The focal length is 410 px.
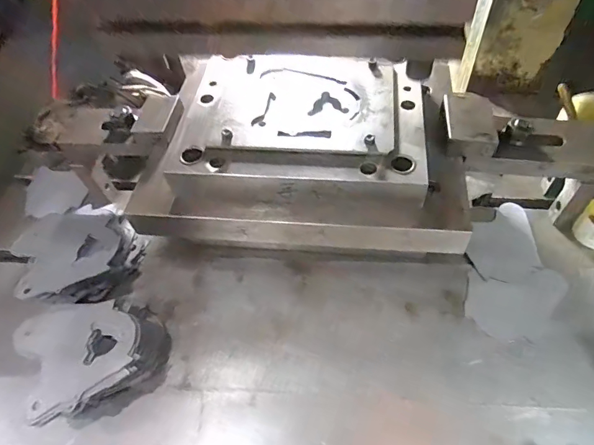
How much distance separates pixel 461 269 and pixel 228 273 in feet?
1.18

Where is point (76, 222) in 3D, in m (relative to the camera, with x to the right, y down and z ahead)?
(-0.334, 0.000, 0.645)

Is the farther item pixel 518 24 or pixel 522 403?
pixel 518 24

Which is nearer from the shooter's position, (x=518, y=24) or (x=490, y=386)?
(x=490, y=386)

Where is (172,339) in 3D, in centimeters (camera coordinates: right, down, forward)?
(-17.3, 16.4, 58.6)

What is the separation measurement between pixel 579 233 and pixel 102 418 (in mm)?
724

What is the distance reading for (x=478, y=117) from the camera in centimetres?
55.5

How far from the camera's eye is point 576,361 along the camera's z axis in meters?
0.51

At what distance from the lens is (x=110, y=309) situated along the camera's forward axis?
21.58 inches

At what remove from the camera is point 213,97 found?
58.7 cm

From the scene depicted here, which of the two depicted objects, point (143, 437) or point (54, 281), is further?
point (54, 281)

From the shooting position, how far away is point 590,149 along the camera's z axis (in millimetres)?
544

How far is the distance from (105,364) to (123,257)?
0.17 m

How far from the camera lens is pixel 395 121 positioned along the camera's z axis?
1.716 ft

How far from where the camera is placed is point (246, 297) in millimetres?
622

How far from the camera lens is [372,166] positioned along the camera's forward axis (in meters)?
0.48

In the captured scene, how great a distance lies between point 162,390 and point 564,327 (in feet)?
1.79

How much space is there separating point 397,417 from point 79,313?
1.409 feet

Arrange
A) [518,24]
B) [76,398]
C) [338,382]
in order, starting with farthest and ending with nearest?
1. [518,24]
2. [338,382]
3. [76,398]

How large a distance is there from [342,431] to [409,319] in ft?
0.58

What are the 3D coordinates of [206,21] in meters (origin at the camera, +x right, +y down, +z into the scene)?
(-0.078, -0.175, 0.361)

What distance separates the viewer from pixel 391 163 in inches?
19.05

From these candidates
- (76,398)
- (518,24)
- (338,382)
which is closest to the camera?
(76,398)
